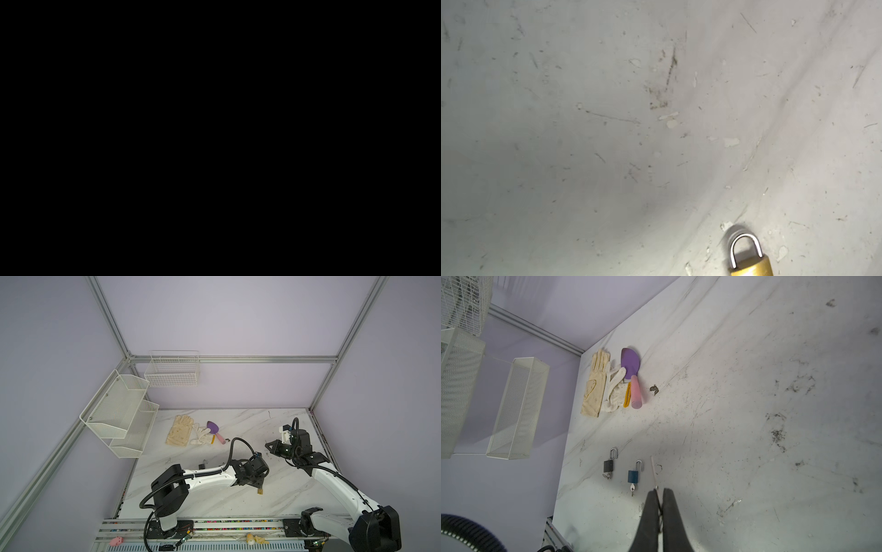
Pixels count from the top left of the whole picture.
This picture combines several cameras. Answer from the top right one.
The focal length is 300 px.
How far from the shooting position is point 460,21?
0.171 m

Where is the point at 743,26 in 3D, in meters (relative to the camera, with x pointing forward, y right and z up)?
(0.178, 0.050, 0.063)

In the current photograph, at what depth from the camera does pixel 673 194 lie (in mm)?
171

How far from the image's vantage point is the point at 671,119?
6.82 inches

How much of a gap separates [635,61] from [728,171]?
0.254 feet

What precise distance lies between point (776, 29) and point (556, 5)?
123mm

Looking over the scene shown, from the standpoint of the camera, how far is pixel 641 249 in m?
0.169

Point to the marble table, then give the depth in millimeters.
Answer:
(546, 79), 171 millimeters

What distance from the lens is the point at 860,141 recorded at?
17.8 centimetres

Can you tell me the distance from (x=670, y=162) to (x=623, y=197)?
0.102ft

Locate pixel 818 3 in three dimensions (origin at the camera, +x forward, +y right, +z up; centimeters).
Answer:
(18.1, 10.2, 8.2)

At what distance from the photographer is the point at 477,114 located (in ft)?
0.555

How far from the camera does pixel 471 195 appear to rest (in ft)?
0.549

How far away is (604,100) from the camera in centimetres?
17.2

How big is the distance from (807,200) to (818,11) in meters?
0.116
